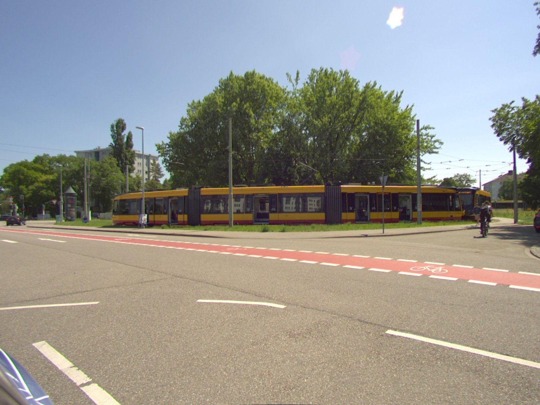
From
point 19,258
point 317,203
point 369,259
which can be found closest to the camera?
point 369,259

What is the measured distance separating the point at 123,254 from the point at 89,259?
1.40 meters

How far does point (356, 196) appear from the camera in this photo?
29260 mm

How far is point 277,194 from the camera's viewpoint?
88.9 ft

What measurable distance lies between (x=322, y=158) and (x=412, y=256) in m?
37.7

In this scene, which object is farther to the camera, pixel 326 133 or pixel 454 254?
pixel 326 133

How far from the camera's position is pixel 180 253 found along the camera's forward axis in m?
11.7

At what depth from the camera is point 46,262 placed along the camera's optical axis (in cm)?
1040

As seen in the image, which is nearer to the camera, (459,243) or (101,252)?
(101,252)

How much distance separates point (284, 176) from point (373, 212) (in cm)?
1714

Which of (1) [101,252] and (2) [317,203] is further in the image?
(2) [317,203]

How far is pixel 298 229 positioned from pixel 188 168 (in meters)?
31.5

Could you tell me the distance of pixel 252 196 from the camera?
1090 inches

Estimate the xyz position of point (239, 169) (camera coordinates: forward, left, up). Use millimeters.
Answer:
(43130, 3821, 4027)

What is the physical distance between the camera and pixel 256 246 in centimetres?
1393

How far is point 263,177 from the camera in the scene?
41284 mm

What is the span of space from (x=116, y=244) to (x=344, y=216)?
16.6 metres

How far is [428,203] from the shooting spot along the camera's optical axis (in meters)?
31.5

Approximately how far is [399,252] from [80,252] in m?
11.5

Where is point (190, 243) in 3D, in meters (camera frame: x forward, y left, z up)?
(16.58, 3.85, -1.92)

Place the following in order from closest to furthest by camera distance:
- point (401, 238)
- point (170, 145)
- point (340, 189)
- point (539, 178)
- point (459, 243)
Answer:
point (459, 243) < point (401, 238) < point (340, 189) < point (170, 145) < point (539, 178)

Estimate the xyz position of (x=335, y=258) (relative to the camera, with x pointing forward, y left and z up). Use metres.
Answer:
(9.84, -1.94, -1.58)

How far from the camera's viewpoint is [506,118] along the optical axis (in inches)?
1032
